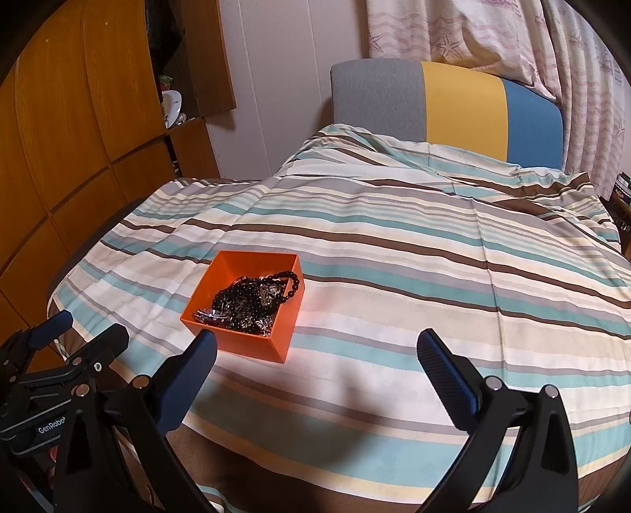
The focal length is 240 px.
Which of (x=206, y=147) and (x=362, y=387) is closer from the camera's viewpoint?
(x=362, y=387)

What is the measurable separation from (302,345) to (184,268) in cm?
24.1

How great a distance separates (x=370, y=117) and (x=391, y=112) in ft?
0.28

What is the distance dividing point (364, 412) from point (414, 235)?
265mm

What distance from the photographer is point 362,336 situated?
0.23m

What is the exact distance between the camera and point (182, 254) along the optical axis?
377 millimetres

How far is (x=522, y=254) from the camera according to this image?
296 mm

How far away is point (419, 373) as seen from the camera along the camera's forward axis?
196mm

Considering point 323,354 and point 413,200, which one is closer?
point 323,354

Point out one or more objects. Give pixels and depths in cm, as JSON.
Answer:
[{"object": "orange open box", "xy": [252, 339], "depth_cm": 19.5}, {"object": "striped cloth", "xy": [434, 276], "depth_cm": 28.6}]

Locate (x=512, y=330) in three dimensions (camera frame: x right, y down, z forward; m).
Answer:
(0.235, 0.078, 0.209)

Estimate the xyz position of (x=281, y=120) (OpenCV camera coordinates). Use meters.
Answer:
(-0.193, -0.839, 1.226)

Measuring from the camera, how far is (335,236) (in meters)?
0.36

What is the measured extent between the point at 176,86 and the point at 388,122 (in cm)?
144.3

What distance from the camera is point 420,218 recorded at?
376mm

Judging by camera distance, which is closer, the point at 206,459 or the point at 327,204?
the point at 206,459

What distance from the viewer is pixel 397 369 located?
0.20 m

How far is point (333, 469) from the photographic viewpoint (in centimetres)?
14.2
